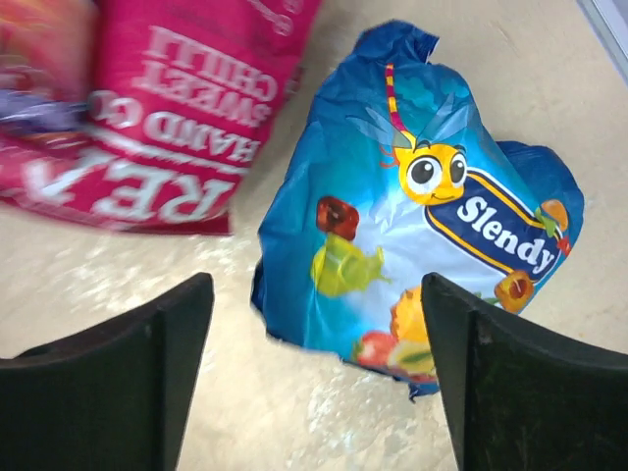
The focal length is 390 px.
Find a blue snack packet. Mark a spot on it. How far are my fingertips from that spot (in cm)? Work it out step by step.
Where the fingertips would meet: at (317, 281), depth ≈ 15.0 cm
Blue snack packet: at (412, 245), depth ≈ 19.0 cm
Ahead = object depth - fingertip depth = 19.0 - 15.0 = 4.0 cm
Right of the fingertips ≈ 4.7 cm
Down from the fingertips ≈ -1.3 cm
Straight-line distance = sqrt(ahead^2 + right^2 + down^2) = sqrt(4.0^2 + 4.7^2 + (-1.3)^2) = 6.3 cm
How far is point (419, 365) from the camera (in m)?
0.214
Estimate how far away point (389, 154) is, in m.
0.182
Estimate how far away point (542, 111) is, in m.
0.249
